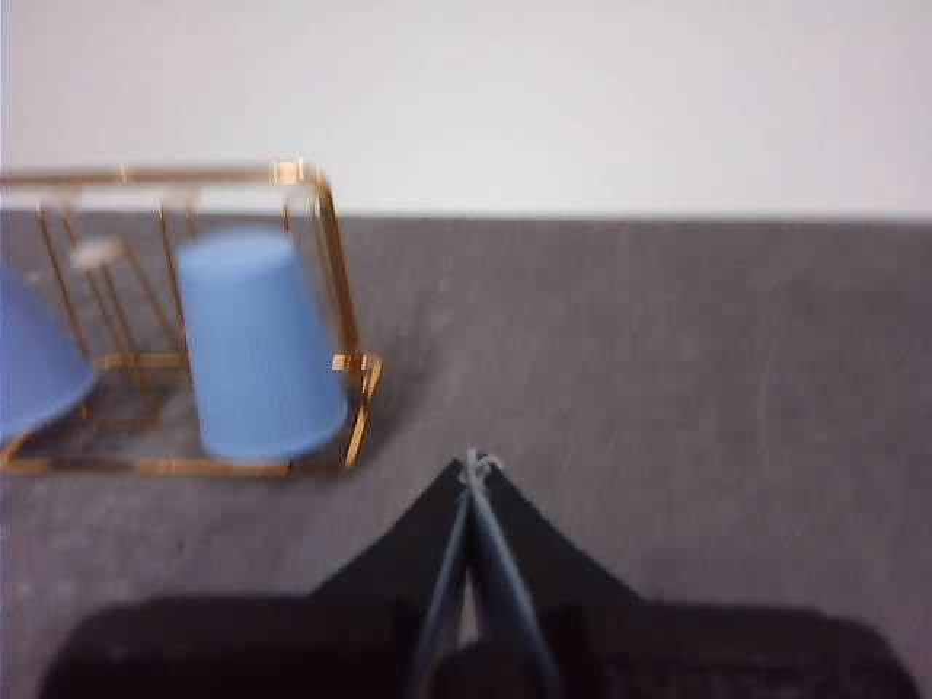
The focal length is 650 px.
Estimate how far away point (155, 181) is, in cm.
36.3
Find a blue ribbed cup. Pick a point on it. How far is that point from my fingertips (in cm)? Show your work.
Where the fingertips would meet: at (482, 504), depth: about 12.3 cm
Blue ribbed cup: at (270, 399), depth: about 33.9 cm
Ahead = object depth - fingertip depth = 33.9 - 12.3 = 21.6 cm
Right of the fingertips: about -10.8 cm
Down from the fingertips: about -0.2 cm
Straight-line distance = sqrt(ahead^2 + right^2 + down^2) = sqrt(21.6^2 + (-10.8)^2 + (-0.2)^2) = 24.2 cm
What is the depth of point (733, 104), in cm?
68.4
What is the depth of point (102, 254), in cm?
34.7
